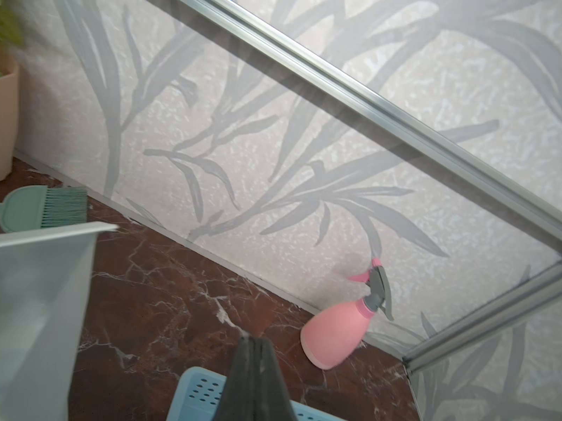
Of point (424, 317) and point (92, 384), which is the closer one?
point (92, 384)

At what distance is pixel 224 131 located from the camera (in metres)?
0.414

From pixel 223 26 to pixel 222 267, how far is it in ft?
1.302

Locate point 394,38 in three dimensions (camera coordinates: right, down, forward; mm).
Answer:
(150, -217, 342)

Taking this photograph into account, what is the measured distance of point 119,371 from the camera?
0.289m

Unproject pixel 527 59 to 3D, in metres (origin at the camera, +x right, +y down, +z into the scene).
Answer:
(0.314, -0.181, 0.348)

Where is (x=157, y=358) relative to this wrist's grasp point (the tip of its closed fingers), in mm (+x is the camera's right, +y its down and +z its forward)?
(-169, 149, 229)

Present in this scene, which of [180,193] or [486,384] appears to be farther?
[486,384]

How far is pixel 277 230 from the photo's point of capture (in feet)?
1.656

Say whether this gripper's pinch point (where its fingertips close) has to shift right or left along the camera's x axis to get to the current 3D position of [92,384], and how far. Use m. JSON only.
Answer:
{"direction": "left", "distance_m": 0.223}

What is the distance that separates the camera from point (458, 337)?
22.16 inches

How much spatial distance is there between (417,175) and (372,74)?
17.6cm

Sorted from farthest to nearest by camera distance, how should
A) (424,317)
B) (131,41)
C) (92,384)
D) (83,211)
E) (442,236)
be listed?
1. (424,317)
2. (442,236)
3. (83,211)
4. (131,41)
5. (92,384)

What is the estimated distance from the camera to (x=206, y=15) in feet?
1.007

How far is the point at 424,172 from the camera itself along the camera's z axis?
0.429m

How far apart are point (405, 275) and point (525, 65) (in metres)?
0.359

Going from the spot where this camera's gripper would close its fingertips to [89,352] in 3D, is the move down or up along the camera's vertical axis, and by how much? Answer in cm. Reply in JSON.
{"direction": "down", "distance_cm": 12.5}

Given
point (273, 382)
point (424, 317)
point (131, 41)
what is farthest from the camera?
point (424, 317)

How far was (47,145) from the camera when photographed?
1.447ft

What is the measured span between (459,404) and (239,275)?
0.510 meters

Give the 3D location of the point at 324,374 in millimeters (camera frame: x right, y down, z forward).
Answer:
(79, 288, 457)

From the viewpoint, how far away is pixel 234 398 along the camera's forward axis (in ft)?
0.206

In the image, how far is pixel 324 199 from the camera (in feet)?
1.527

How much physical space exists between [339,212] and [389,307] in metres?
0.170

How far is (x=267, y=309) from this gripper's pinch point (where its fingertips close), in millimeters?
419

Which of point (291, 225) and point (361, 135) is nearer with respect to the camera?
point (361, 135)

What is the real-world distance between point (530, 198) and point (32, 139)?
897mm
